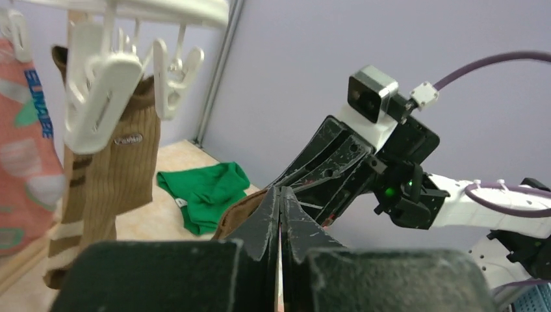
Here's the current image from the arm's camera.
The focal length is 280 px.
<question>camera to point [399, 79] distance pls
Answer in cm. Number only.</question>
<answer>71.6</answer>
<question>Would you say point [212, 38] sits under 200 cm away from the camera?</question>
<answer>yes</answer>
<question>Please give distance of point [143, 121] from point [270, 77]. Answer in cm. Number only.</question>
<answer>65.2</answer>
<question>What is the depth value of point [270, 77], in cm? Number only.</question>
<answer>87.3</answer>
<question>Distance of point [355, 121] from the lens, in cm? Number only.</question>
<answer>27.9</answer>
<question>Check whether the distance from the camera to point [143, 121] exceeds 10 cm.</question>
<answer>yes</answer>
